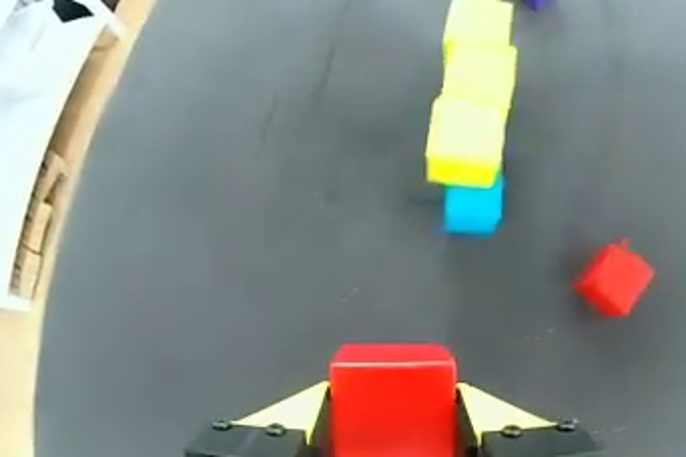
closest to cam between the blue cube located at column 474, row 209 and the yellow cube located at column 464, row 139? Answer in a sentence.
The yellow cube is closer.
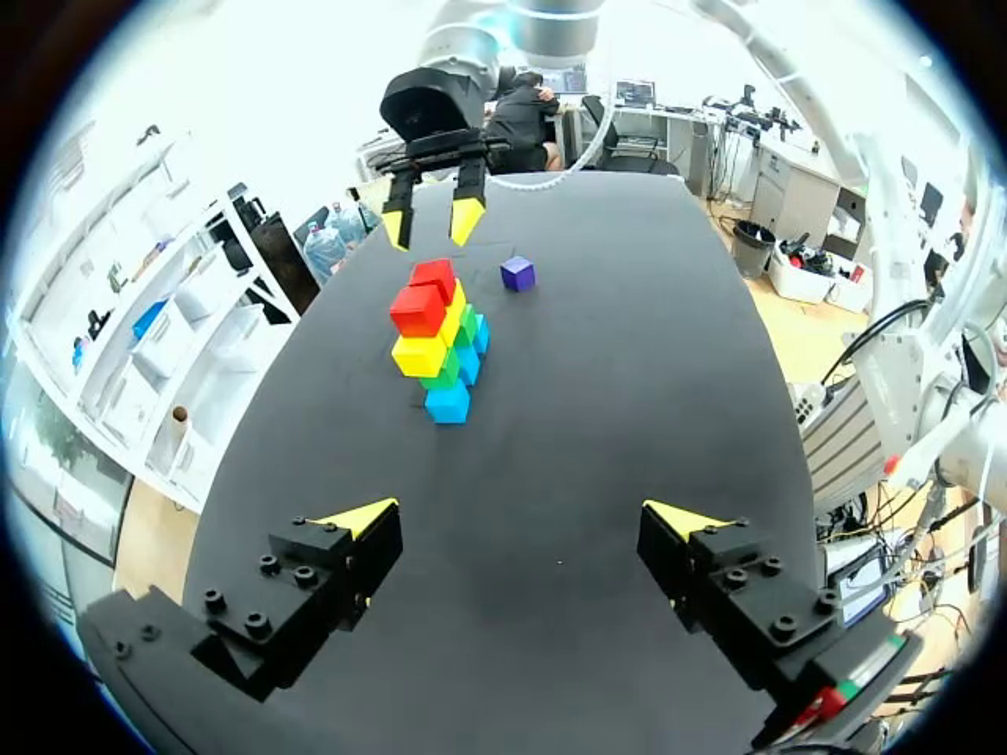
closest to cam between the purple cube located at column 520, row 271 and the red cube located at column 417, row 307? Answer in a sentence.
The red cube is closer.
